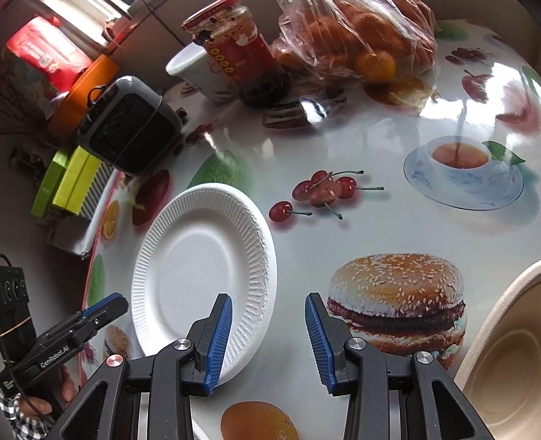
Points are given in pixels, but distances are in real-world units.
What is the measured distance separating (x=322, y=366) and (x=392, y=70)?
0.24 metres

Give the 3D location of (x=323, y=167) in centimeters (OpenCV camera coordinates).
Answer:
(4.2, -4.2, 17.8)

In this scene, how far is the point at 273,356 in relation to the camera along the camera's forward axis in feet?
0.45

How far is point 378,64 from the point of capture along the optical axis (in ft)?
0.54

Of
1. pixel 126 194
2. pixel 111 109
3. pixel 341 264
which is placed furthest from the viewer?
pixel 126 194

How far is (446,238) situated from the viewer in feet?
0.38

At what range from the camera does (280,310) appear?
14.8 cm

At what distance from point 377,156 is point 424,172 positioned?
0.04m

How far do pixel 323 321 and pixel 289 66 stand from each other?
260 mm

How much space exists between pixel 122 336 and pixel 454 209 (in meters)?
0.35

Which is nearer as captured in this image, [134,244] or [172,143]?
[134,244]

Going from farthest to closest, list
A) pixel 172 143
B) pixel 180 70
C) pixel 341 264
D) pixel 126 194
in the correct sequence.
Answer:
pixel 126 194 > pixel 172 143 > pixel 180 70 > pixel 341 264

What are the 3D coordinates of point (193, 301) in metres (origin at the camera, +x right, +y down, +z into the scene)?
(-0.065, 0.068, 0.179)

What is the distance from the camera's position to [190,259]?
0.641 feet

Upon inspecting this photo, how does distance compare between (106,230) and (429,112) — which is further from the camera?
(106,230)

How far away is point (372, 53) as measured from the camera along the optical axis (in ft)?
0.53

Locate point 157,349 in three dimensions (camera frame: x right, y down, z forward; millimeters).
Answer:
(-104, 116, 168)

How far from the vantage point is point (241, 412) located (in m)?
0.12

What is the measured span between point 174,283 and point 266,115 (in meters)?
0.20

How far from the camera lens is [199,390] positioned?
5.6cm

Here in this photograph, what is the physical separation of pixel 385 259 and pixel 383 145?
0.300ft

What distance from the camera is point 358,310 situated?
0.412 ft
